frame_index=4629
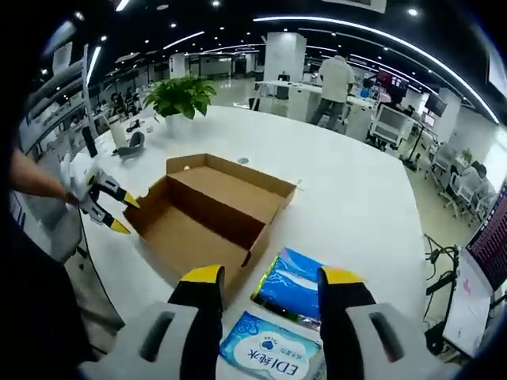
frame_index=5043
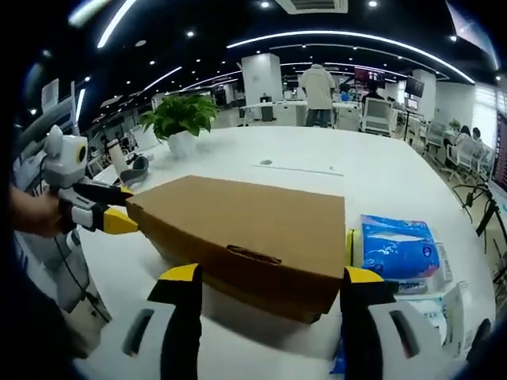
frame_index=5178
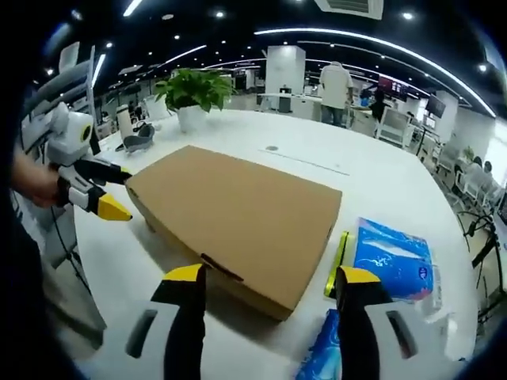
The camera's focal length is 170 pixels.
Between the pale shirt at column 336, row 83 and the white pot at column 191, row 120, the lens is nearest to the white pot.
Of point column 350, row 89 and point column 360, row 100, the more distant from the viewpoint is point column 360, row 100.
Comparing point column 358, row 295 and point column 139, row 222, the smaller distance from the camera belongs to point column 358, row 295.
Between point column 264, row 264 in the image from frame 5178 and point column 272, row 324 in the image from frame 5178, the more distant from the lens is point column 272, row 324 in the image from frame 5178.
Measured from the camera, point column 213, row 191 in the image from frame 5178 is 17 cm away.
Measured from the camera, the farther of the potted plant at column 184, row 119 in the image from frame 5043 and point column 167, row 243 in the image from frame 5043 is the potted plant at column 184, row 119 in the image from frame 5043.
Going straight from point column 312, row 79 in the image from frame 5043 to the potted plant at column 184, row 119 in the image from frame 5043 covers 218 cm.
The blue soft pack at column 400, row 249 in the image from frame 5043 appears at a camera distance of 16 cm.
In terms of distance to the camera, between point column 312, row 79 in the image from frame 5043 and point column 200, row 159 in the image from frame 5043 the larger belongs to point column 312, row 79 in the image from frame 5043.
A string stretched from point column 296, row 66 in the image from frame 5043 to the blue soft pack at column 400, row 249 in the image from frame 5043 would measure 655 cm.
